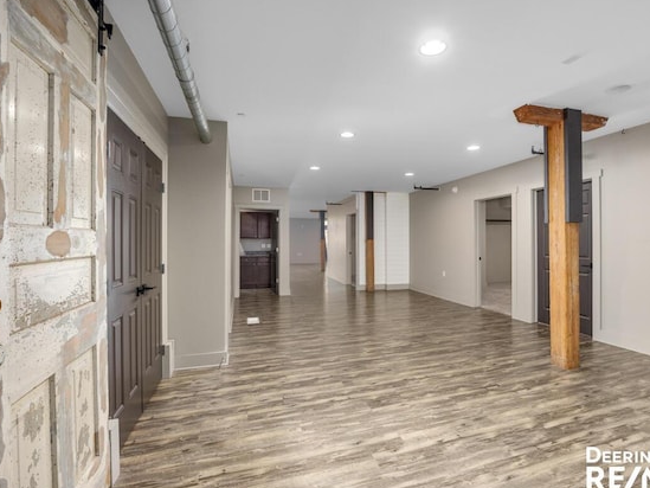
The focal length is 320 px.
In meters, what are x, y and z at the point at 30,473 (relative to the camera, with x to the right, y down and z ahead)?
(-0.98, 0.77, 1.13)

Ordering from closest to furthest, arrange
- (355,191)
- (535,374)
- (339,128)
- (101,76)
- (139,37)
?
(101,76) < (139,37) < (535,374) < (339,128) < (355,191)

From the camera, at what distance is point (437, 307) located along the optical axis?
20.5 feet

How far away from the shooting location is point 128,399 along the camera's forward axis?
2189mm

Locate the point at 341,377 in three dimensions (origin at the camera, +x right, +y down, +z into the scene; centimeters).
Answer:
(17, 129, 310)

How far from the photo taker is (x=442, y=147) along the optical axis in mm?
4401

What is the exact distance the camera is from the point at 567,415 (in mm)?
2312

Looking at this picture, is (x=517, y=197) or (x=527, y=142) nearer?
(x=527, y=142)

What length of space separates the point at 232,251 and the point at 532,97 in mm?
5499

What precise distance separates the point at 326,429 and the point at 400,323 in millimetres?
3020

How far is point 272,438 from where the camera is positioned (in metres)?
2.16

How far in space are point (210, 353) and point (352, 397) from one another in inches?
61.9

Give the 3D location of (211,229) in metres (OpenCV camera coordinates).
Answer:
(-1.16, -0.15, 3.38)

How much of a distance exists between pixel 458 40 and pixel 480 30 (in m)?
0.14

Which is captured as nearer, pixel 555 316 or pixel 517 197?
pixel 555 316

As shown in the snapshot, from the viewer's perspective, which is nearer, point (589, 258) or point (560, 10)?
point (560, 10)

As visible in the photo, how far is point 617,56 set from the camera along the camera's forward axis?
214 centimetres

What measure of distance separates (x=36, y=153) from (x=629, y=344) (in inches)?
215

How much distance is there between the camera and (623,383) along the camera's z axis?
2794mm

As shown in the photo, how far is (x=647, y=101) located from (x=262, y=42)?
3507mm

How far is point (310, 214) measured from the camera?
16.0 meters

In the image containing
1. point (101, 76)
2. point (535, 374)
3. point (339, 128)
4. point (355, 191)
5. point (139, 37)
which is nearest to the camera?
point (101, 76)

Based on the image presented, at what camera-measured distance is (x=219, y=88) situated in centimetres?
273
